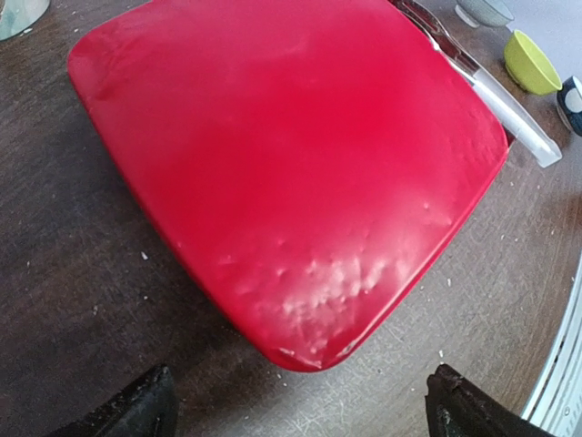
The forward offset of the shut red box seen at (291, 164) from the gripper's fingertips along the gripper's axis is 4 centimetres.
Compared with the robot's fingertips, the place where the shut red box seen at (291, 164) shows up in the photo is higher.
